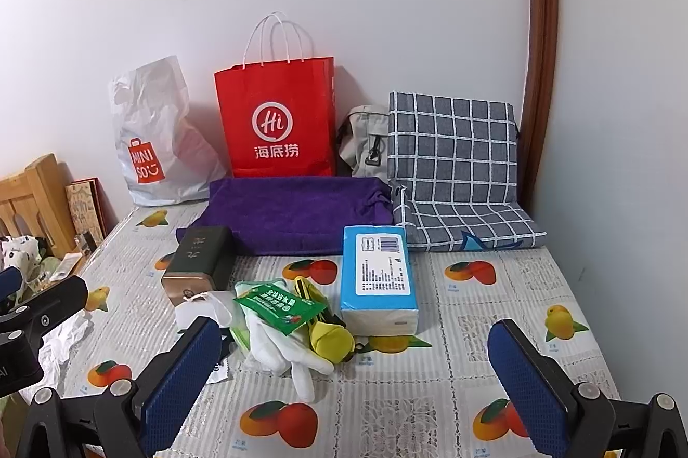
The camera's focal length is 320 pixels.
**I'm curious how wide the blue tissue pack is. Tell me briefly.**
Probably around 87 millimetres.

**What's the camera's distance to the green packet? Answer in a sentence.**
I'd estimate 332 millimetres.

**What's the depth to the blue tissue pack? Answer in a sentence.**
The camera is 353 millimetres from the blue tissue pack.

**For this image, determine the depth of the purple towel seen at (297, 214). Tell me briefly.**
Roughly 597 millimetres from the viewpoint.

